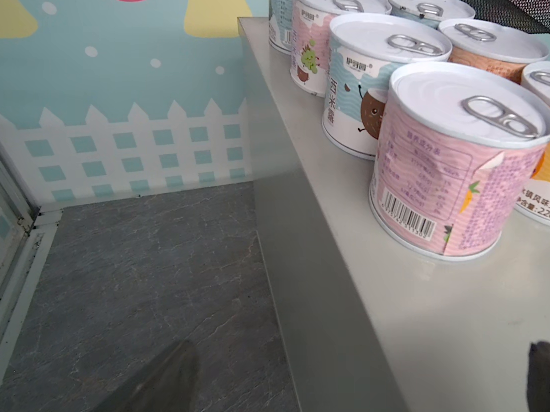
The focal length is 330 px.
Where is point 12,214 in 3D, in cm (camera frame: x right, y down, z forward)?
(-42.2, 0.6, 69.9)

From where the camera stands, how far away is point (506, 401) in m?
0.11

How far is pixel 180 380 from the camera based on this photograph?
0.10 m

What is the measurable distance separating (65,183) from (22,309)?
0.743 ft

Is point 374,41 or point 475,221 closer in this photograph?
point 475,221

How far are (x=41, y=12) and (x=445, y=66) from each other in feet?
1.91

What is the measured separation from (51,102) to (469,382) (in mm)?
682

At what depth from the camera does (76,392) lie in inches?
19.08

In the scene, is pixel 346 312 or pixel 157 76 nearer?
pixel 346 312

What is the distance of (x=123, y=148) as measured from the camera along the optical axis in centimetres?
68.5

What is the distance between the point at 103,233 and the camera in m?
0.65

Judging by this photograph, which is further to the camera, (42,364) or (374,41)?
(42,364)

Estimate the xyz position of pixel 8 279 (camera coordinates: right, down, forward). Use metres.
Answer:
(-0.381, 0.096, 0.634)

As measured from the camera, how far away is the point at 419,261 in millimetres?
147

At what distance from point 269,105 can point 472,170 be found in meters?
0.19

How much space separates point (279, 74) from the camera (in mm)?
279

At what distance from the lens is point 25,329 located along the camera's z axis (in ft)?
1.79

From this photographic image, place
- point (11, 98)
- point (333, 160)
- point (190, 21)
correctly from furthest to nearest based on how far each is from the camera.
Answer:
point (11, 98) → point (190, 21) → point (333, 160)

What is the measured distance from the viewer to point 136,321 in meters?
0.54

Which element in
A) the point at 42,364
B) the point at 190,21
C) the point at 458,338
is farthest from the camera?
the point at 190,21

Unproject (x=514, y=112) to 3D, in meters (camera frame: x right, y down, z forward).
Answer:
(0.102, -0.037, 0.120)

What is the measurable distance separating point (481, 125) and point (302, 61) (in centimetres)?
16.2

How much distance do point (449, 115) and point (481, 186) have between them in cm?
2.9
